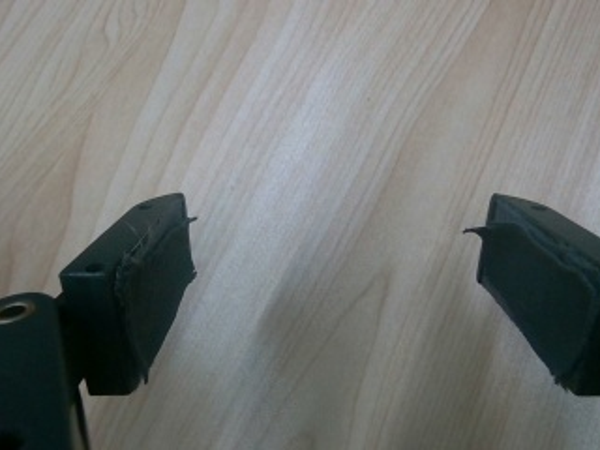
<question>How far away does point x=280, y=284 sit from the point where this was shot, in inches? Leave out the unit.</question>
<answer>5.0</answer>
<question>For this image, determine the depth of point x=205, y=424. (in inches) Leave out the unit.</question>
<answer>4.6</answer>
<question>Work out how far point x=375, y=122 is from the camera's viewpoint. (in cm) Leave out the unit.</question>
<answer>13.9</answer>
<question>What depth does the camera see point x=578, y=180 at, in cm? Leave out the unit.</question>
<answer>11.9</answer>
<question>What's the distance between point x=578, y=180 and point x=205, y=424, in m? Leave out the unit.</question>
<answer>0.131</answer>
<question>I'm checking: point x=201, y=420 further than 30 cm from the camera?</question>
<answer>No</answer>
